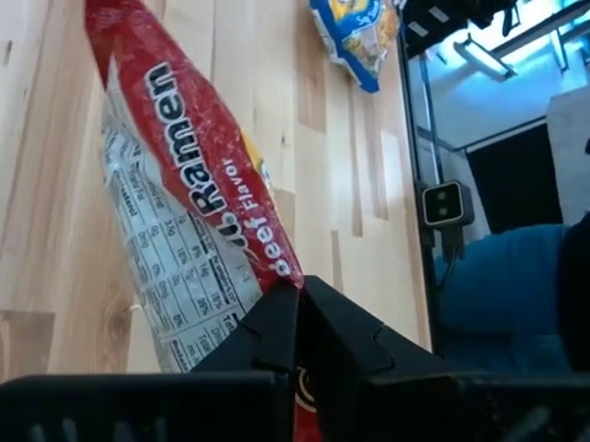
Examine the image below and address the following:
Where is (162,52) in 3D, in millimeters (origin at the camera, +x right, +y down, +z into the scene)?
(-35, -44, 101)

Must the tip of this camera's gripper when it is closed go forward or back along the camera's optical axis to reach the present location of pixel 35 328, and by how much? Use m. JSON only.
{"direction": "forward", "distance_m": 0.094}

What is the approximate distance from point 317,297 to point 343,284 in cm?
28.5

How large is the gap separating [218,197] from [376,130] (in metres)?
0.396

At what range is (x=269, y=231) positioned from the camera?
0.337 feet

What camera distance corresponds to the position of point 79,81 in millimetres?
253

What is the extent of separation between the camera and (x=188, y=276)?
0.348 feet

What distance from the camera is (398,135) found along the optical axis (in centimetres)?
49.7

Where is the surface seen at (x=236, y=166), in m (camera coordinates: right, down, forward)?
(-0.015, -0.014, 0.103)

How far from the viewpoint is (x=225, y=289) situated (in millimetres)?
104

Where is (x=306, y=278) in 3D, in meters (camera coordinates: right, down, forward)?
(0.003, 0.015, 0.105)

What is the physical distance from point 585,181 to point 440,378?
2.029 m

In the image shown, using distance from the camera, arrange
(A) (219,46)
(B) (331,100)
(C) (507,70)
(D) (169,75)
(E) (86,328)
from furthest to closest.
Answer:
(C) (507,70) → (B) (331,100) → (A) (219,46) → (E) (86,328) → (D) (169,75)

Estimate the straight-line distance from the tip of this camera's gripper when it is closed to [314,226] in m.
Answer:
0.255

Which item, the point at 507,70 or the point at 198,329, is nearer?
the point at 198,329

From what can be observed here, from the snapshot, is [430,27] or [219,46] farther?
[430,27]

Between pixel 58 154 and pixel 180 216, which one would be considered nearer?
pixel 180 216

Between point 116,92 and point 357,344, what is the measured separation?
0.088 meters

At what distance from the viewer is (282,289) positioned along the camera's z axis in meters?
0.096

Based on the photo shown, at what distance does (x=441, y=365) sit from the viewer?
6.3cm

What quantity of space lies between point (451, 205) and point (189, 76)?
39.5 centimetres

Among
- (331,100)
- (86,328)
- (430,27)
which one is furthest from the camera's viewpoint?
(430,27)

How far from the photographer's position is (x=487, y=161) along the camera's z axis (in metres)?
2.086

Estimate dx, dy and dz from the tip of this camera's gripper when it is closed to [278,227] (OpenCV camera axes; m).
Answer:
(-0.005, -0.018, -0.005)

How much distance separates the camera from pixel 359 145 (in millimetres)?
440

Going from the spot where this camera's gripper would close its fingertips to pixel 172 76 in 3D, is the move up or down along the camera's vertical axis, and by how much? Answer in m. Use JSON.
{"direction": "up", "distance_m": 0.058}

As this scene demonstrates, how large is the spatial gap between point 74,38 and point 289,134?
190mm
